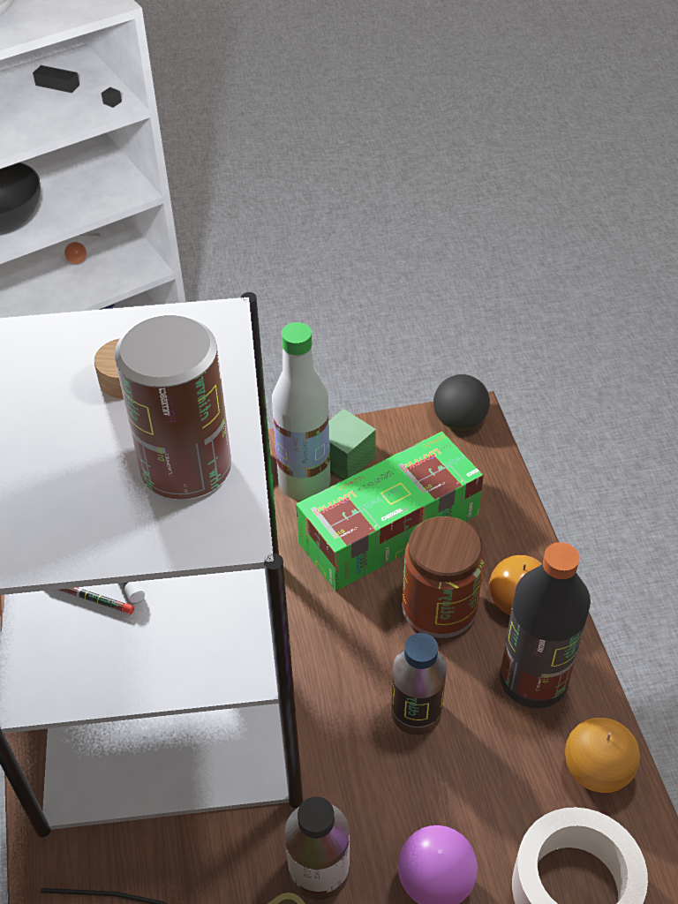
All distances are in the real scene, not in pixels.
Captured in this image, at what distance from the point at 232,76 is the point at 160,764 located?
2.35 meters

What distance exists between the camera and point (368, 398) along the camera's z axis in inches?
88.23

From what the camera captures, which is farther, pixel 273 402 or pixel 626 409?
pixel 626 409

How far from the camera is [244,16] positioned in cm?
324.3

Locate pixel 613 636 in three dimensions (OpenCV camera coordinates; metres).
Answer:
(0.455, 0.306, 1.875)

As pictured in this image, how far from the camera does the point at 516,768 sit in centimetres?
107.3

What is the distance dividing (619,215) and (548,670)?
5.855 ft

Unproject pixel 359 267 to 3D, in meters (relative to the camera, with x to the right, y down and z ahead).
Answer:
(0.046, -0.408, 2.506)

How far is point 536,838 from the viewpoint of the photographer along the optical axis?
0.98 m

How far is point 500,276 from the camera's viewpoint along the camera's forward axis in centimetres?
247.9

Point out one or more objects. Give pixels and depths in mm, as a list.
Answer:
- bottle (318, 848): 928 mm

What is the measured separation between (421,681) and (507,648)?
104mm

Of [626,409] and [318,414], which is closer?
[318,414]

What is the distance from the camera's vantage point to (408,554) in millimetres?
1118

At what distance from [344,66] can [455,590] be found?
2.29 metres

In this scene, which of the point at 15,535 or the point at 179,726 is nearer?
the point at 15,535

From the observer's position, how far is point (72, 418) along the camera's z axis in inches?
33.72

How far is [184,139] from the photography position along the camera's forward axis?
9.312ft
